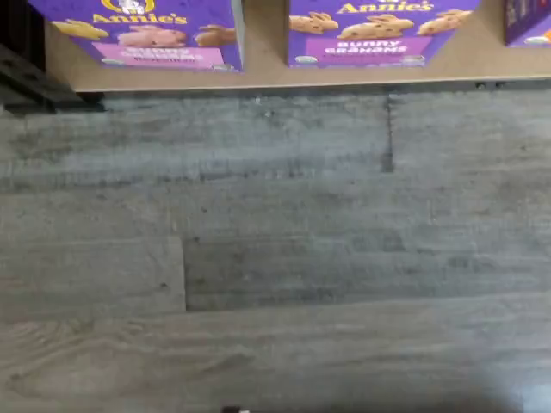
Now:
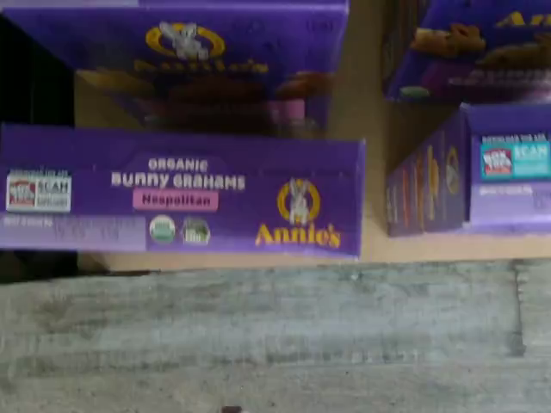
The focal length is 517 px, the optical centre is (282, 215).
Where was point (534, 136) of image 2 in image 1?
out of view
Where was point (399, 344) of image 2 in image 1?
[301, 164]
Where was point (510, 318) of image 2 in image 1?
[384, 144]
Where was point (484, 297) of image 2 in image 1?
[365, 128]
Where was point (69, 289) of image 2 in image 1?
[39, 124]
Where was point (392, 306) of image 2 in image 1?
[296, 136]
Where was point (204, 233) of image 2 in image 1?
out of view
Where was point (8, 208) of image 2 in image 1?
out of view
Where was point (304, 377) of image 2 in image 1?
[228, 190]
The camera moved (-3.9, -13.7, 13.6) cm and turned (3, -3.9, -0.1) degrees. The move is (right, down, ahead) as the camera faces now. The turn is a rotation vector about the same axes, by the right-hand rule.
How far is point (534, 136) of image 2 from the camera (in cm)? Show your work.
In image 1: out of view, so can't triangulate
Depth by eye ≈ 18.7 cm
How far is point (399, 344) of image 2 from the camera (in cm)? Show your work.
In image 1: (301, 164)
Lens distortion: small
With the camera's turn undone = (301, 164) rotated by (-3, 3.9, 0.1) degrees = (336, 191)
Parallax in y = 191 − 344 = -153 px
Pixels from centre = 191 − 215 = -24 px
Depth = (focal length × move down − pixels from centre × move ahead) / parallax = (517 × (-13.7) − (-24) × 13.6) / (-153) = (-7082.9 − (-326.4)) / (-153) = -6756.5 / (-153) = 44.2 cm
